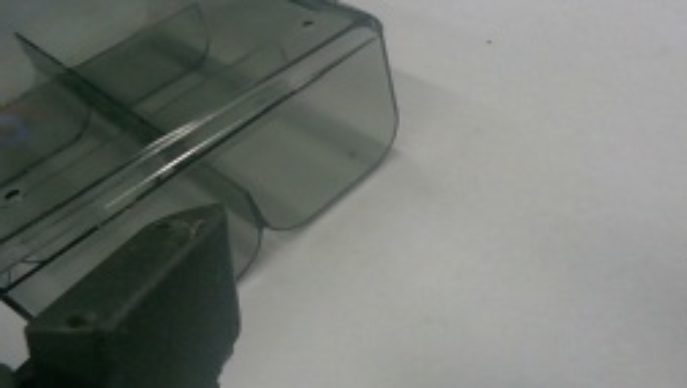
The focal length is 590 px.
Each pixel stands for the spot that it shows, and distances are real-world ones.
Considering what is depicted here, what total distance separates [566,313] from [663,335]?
2.5 cm

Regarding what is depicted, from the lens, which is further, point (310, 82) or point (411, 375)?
point (310, 82)

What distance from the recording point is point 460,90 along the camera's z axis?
22.8 centimetres

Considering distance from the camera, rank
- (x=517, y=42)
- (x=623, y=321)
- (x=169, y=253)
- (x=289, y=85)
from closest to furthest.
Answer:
(x=169, y=253) < (x=623, y=321) < (x=289, y=85) < (x=517, y=42)

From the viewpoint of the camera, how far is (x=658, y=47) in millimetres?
220

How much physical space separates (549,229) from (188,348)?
11.9 centimetres

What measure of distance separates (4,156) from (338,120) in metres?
0.158

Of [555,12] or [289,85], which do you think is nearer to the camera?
[289,85]

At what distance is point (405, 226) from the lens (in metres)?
0.183

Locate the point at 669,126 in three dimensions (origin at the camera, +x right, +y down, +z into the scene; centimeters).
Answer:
(11.0, -2.3, 18.8)

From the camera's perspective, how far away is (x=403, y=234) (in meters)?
0.181

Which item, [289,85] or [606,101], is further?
[606,101]

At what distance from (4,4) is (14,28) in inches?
0.42

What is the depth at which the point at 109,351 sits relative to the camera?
0.225 ft

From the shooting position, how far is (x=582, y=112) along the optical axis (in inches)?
7.96

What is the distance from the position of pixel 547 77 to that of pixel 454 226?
0.082m

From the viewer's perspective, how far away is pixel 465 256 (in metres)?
0.169

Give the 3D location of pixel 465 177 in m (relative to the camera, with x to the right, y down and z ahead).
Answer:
(0.041, -0.005, 0.193)

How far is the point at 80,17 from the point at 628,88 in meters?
0.247

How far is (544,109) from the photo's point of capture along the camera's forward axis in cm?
20.9

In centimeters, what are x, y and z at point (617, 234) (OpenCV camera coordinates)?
(7.9, 1.2, 16.1)

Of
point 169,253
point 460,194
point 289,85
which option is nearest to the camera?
point 169,253

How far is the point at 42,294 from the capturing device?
0.147 m
